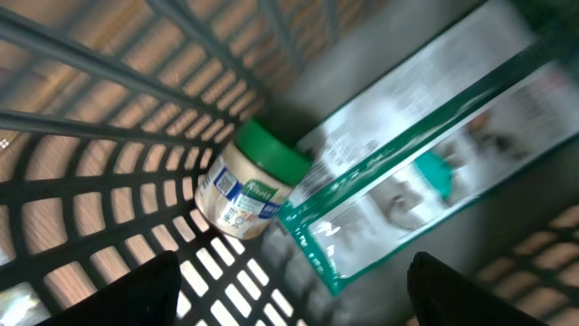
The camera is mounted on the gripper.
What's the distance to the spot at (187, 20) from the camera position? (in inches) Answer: 4.9 inches
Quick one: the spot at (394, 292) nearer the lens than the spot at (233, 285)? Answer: no
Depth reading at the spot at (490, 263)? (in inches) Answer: 9.8 inches
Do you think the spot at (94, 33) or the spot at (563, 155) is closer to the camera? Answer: the spot at (94, 33)
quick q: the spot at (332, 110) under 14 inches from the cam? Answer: yes
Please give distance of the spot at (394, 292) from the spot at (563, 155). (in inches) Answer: 7.1 inches
